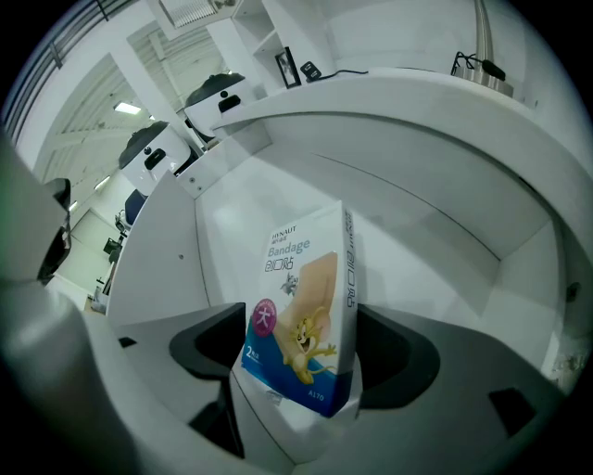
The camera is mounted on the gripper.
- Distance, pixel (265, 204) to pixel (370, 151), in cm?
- Roughly 16.4cm.
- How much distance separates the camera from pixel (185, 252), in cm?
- Somewhere near 17.4cm.
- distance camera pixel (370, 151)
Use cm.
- Its depth is about 14.5cm.
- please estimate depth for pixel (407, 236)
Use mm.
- 117mm.
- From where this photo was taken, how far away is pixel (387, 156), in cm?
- It's 12.9cm away.
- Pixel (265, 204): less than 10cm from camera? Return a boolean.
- False
